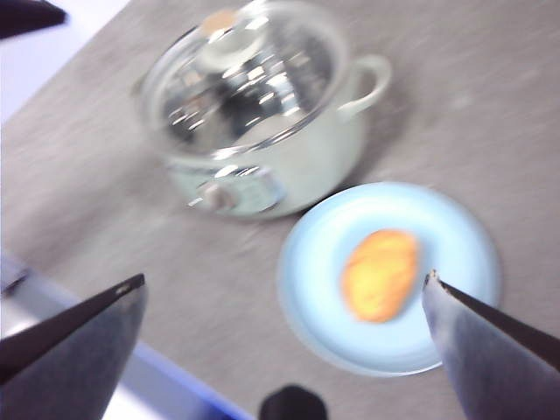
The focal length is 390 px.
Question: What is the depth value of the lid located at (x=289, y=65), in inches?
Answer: About 18.9 in from the camera.

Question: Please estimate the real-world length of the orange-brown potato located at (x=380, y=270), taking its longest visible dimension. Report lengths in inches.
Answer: Looks like 3.4 in.

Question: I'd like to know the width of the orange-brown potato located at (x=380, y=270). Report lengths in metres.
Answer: Close to 0.060 m.

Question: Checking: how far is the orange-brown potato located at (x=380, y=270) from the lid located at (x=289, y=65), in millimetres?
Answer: They're about 277 mm apart.

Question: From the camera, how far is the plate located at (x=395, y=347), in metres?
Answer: I'd estimate 0.363 m.

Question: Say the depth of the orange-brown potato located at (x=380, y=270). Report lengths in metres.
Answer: The depth is 0.346 m.

